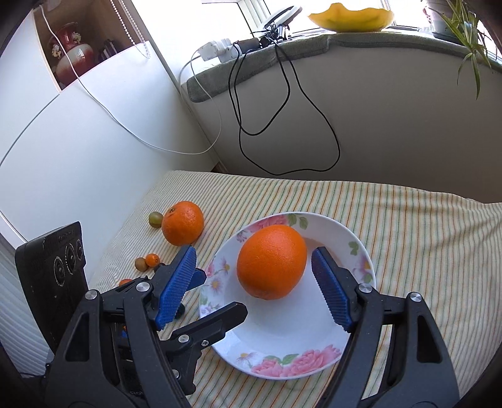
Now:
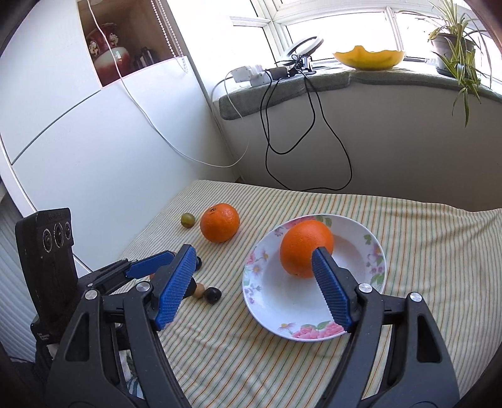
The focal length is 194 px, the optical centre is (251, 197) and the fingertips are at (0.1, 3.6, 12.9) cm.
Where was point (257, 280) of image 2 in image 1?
[216, 298]
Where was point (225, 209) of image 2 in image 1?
[184, 209]
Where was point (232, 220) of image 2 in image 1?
[193, 221]
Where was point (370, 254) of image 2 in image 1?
[355, 268]
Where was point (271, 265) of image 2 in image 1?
[231, 280]
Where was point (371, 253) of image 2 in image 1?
[357, 267]
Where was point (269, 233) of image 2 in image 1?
[232, 237]
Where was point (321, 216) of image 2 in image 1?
[294, 215]
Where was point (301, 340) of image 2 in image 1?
[261, 376]
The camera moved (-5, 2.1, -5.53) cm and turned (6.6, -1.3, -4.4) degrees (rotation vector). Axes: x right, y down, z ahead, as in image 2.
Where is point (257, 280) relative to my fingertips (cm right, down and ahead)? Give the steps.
Same point in image 1: (216, 298)
Lens distortion: too large to triangulate
Estimated depth ≈ 23.0 cm
Right of the camera ≈ 0.7 cm
Down from the camera ≈ 10.5 cm
Offset = (right, down, depth) - fingertips = (0.7, 10.5, 23.0) - (0.1, 3.6, 12.9) = (0.6, 6.9, 10.1) cm
If I closed now, would that point be between the fingertips? no
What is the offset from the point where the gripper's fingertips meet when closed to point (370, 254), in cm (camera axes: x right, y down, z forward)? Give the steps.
Same point in image 1: (355, 268)
Lens distortion: large, but it has little effect on this depth
Without the rotation = (355, 268) rotated by (-6.6, 1.3, 4.4) degrees = (360, 304)
Shift in y = 304 - 254 = 50 px
Pixels from centre = 304 - 197 = 107 px
Depth = (focal length * move down - pixels from centre * move ahead) / shift = (194 * 2.1 - 107 * (-5.53)) / 50 = (407.4 - (-591.71)) / 50 = 999.11 / 50 = 20.0 cm
Right of the camera ≈ 14.6 cm
Down from the camera ≈ 7.0 cm
Offset = (right, down, depth) - fingertips = (14.6, 7.0, 20.0) - (0.1, 3.6, 12.9) = (14.5, 3.4, 7.1) cm
If I closed now, would that point be between the fingertips? no
